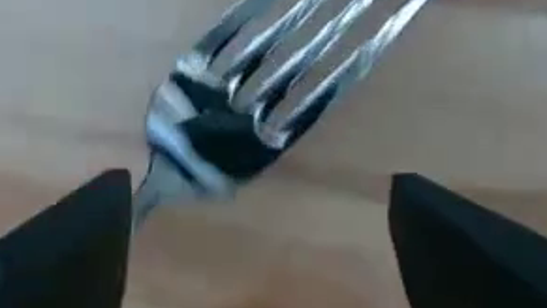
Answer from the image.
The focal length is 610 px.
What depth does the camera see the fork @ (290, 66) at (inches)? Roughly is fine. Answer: 5 inches
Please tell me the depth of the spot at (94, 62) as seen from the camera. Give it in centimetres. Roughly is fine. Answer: 14 centimetres
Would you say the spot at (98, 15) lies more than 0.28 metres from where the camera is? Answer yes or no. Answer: no
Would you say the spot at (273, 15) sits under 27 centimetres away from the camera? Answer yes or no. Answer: yes
